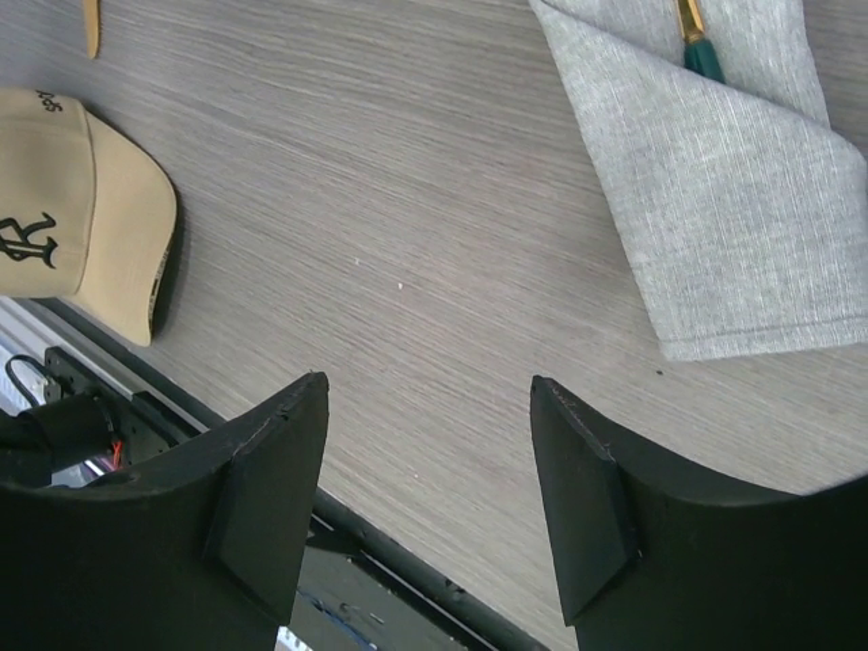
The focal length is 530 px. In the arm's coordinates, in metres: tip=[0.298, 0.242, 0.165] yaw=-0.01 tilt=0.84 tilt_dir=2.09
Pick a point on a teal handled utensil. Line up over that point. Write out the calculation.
Teal handled utensil: at (700, 57)
Going straight down, the gripper lands at: (570, 317)
Error right in the picture ≈ 0.054 m
Error up in the picture ≈ 0.113 m
Picture right, in the arm's axes = (cos(yaw), sin(yaw)) = (cos(-0.01), sin(-0.01)) = (1.000, -0.010)
Picture up, in the arm's axes = (-sin(yaw), cos(yaw)) = (0.010, 1.000)
Move = error right × picture right + error up × picture up = 0.054 × (1.000, -0.010) + 0.113 × (0.010, 1.000) = (0.055, 0.112) m
New position = tip + move = (0.298, 0.242) + (0.055, 0.112) = (0.353, 0.354) m
Distance to move = √(0.055² + 0.112²) = 0.125 m
Lined up before the move (within 0.02 m)? 0.125 ≥ 0.02, so no
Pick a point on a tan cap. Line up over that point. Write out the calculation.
Tan cap: at (88, 209)
Going straight down, the gripper lands at: (570, 317)
Error right in the picture ≈ -0.372 m
Error up in the picture ≈ 0.059 m
Picture right, in the arm's axes = (cos(yaw), sin(yaw)) = (cos(-0.01), sin(-0.01)) = (1.000, -0.010)
Picture up, in the arm's axes = (-sin(yaw), cos(yaw)) = (0.010, 1.000)
Move = error right × picture right + error up × picture up = -0.372 × (1.000, -0.010) + 0.059 × (0.010, 1.000) = (-0.371, 0.063) m
New position = tip + move = (0.298, 0.242) + (-0.371, 0.063) = (-0.073, 0.305) m
Distance to move = √((-0.371)² + 0.063²) = 0.376 m
Lined up before the move (within 0.02 m)? 0.376 ≥ 0.02, so no
